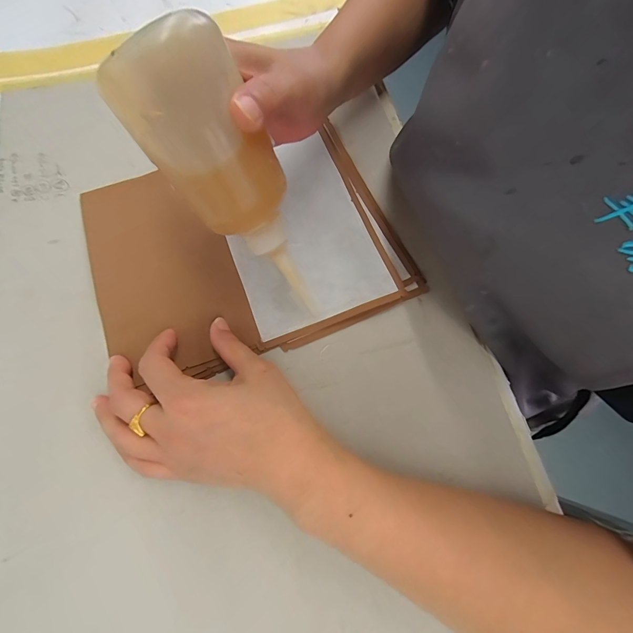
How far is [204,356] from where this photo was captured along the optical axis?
25.1cm

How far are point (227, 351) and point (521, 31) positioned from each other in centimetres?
23.4

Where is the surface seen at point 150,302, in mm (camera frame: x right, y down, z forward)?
(-131, -11, 268)

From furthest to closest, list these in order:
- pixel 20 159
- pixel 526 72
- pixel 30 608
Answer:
pixel 20 159
pixel 30 608
pixel 526 72

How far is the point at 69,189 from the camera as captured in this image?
303 mm

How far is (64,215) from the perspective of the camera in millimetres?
294

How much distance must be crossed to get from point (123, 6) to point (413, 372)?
527 millimetres

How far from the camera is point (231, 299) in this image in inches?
10.49

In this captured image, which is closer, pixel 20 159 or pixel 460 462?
pixel 460 462

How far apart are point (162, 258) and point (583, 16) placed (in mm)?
285

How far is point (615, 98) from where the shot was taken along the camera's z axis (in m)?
0.140

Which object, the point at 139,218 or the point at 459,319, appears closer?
the point at 459,319

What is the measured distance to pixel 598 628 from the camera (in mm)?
146

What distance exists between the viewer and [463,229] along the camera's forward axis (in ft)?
0.616

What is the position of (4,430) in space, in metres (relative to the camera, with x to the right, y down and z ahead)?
(-0.215, 0.078, 0.233)

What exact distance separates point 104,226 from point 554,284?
12.48 inches

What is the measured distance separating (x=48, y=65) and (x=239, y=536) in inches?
19.16

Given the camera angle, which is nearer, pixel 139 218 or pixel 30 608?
pixel 30 608

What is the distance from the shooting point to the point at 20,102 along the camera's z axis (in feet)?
1.110

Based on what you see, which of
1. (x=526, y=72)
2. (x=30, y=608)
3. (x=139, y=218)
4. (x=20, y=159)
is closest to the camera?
(x=526, y=72)

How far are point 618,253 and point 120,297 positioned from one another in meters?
0.304

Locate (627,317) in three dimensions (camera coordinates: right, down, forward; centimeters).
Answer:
(12.9, 0.1, 14.0)

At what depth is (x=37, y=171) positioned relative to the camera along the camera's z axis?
30.8cm
